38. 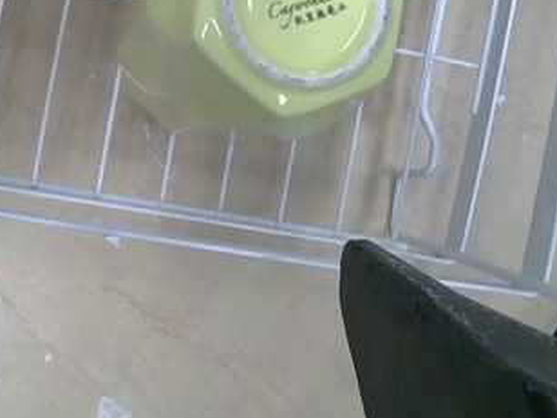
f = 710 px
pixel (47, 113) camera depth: 31.5 cm
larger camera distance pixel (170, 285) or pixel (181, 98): pixel (170, 285)
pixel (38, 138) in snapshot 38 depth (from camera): 31.6 cm
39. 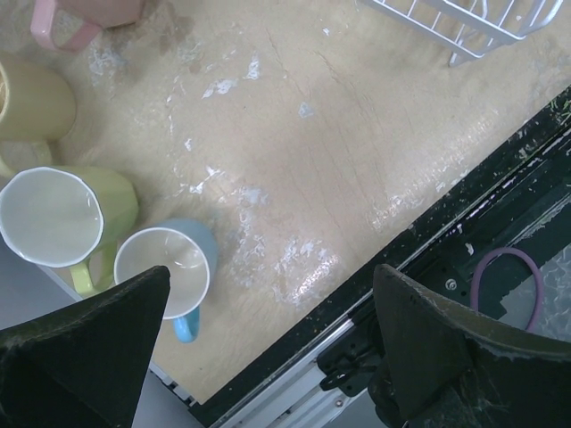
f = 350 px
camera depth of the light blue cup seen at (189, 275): 40.1 cm
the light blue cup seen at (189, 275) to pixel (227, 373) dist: 13.6 cm
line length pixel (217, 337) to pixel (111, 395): 33.7 cm
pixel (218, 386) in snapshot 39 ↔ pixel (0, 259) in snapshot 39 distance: 29.2 cm
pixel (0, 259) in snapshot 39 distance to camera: 38.6 cm
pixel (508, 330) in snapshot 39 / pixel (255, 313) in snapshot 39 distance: 36.1 cm
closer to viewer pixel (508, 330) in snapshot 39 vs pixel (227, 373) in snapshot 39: pixel (508, 330) in snapshot 39
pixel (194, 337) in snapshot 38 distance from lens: 35.1 cm
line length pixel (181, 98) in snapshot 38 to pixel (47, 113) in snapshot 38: 11.9 cm
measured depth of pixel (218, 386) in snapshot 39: 43.2 cm
